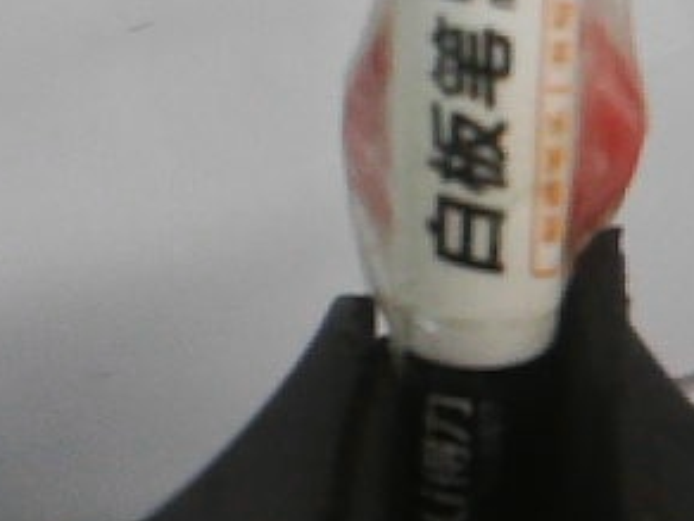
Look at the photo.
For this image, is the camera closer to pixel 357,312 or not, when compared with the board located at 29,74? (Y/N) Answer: Y.
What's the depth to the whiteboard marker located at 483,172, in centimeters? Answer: About 9.3 centimeters.
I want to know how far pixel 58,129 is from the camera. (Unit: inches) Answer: About 10.7 inches.
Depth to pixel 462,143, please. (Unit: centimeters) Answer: About 9.2 centimeters.
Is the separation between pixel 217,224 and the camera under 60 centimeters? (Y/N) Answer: Y.
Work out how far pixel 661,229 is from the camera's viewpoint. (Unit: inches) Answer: About 12.3 inches.
